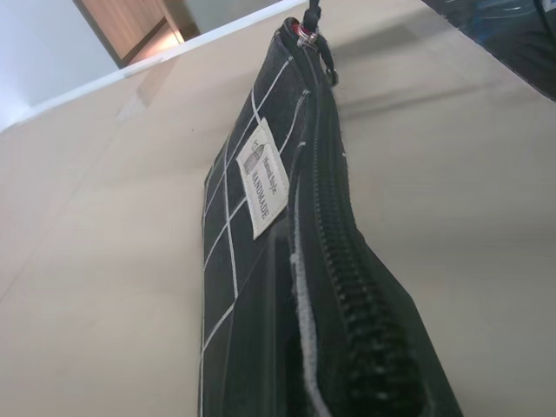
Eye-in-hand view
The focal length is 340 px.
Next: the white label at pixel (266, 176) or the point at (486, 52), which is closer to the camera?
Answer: The white label at pixel (266, 176) is nearer the lens.
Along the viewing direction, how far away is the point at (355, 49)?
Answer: It's roughly 34.7 cm from the lens.
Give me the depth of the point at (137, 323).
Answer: It's 20.0 cm away.
